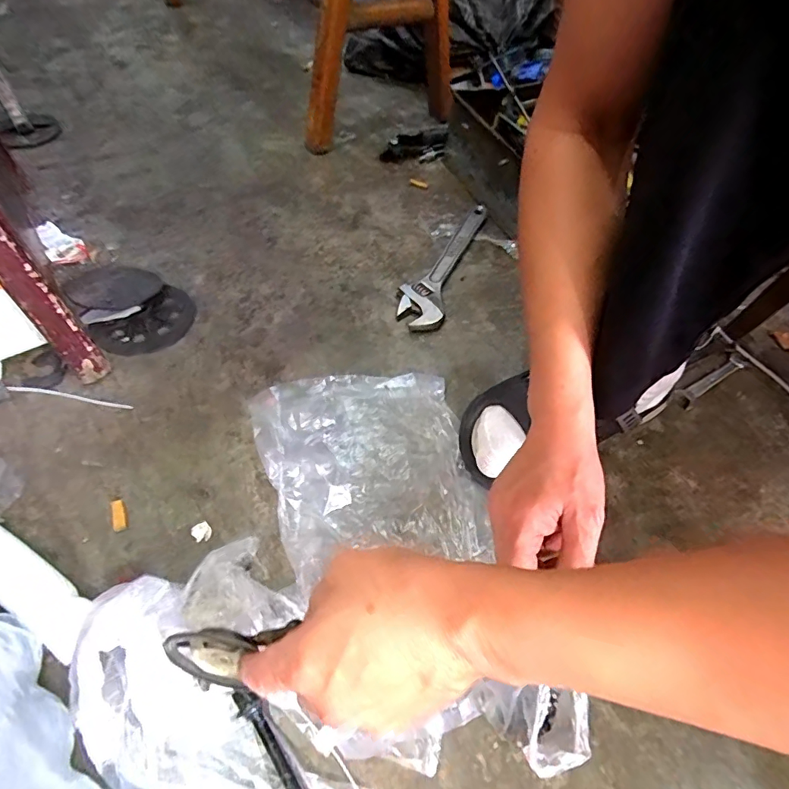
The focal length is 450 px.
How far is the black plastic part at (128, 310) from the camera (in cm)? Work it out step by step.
Opposite edges: (70, 303), (195, 303)
Physical size across the line of sight ≈ 15.5 cm
Size in pixels = 195 − 70 = 125 px
Distance = focal length × physical size / size in pixels = 450 × 15.5 / 125 = 55.8 cm
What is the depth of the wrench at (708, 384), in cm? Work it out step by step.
Opposite edges: (679, 404), (742, 357)
Physical size across the line of sight ≈ 9.9 cm
Size in pixels = √((742 − 679)² + (404 − 357)²) = 79 px
Distance = focal length × physical size / size in pixels = 450 × 9.9 / 79 = 56.4 cm
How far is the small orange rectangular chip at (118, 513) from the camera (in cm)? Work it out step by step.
Opposite edges: (117, 499), (120, 531)
Physical size across the line of sight ≈ 3.0 cm
Size in pixels = √((120 − 117)² + (531 − 499)²) = 32 px
Distance = focal length × physical size / size in pixels = 450 × 3.0 / 32 = 42.2 cm
